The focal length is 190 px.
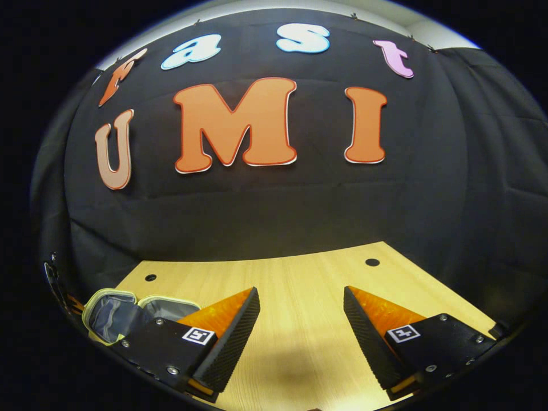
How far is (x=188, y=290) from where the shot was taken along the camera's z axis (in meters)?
0.471

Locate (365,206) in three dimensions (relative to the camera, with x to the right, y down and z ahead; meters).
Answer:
(0.314, 0.002, 0.577)

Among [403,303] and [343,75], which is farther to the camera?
[343,75]

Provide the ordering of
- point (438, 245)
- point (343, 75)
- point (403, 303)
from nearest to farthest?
point (403, 303), point (343, 75), point (438, 245)

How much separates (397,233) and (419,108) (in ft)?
2.015

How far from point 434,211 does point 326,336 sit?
749 mm

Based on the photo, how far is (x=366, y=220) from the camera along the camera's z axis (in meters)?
0.599

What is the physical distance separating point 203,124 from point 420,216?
90.8 centimetres

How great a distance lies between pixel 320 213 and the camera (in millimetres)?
575

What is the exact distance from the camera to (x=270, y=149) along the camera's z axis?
48.3 centimetres

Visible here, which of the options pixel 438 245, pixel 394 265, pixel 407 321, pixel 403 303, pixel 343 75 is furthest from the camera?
pixel 438 245

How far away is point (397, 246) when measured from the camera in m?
0.658

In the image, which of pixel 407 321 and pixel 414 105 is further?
pixel 414 105

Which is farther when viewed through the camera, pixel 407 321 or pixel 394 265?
pixel 394 265

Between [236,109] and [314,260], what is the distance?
60.5 cm

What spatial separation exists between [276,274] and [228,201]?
301 millimetres

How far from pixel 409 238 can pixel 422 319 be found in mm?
802

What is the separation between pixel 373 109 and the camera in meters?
0.452

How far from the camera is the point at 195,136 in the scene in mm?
455

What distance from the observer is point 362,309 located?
0.093m

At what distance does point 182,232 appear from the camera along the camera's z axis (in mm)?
571

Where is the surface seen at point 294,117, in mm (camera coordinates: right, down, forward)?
(51, -282, 457)

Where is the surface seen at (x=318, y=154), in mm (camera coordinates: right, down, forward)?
(125, -170, 500)
